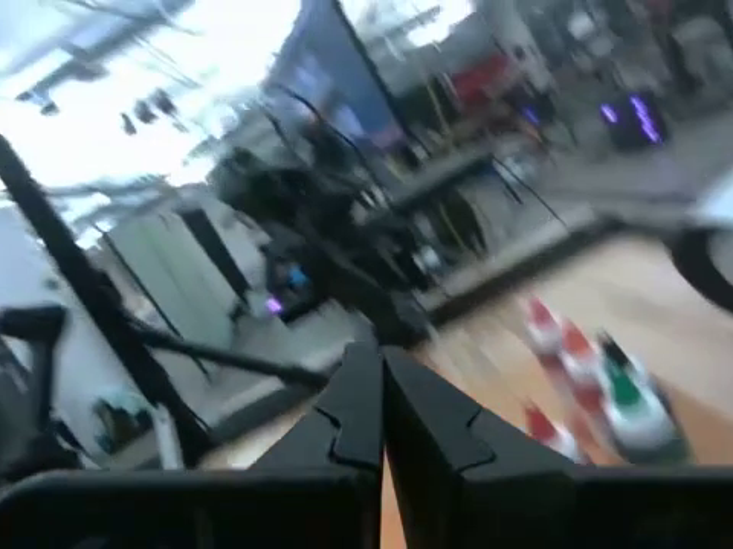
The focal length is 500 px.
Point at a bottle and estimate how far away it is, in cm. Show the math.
Position in the image: (646, 435)
Opposite edges: (611, 435), (661, 403)
Span in the image = √((661 − 611)² + (435 − 403)²) = 59 px
True span ≈ 3.0 cm
Depth = focal length × true span ÷ span in the image = 500 × 3.0 ÷ 59 = 25.4 cm
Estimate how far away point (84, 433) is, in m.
4.13
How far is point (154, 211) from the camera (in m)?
4.61
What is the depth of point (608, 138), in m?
4.36
